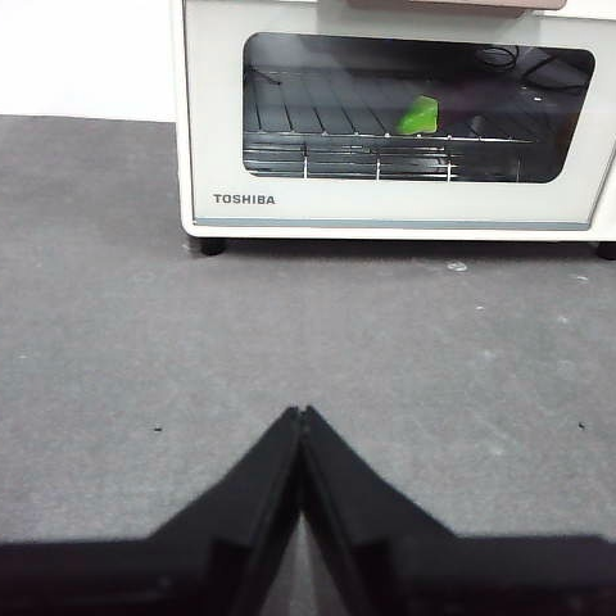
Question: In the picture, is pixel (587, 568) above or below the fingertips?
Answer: In the picture, pixel (587, 568) is below the fingertips.

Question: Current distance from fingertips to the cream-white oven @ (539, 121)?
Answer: My estimate: 348 millimetres.

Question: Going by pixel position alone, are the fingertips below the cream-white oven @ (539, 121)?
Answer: Yes.

